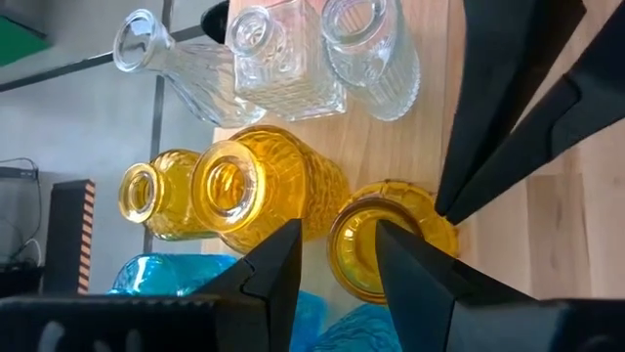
From this camera angle, which side of the yellow vase at 266,182 should you avoid searching to find the amber vase at 154,199: left or right? right
If the amber vase at 154,199 swapped spots with whatever lies at the centre of the frame, would the amber vase at 154,199 head left or right? right
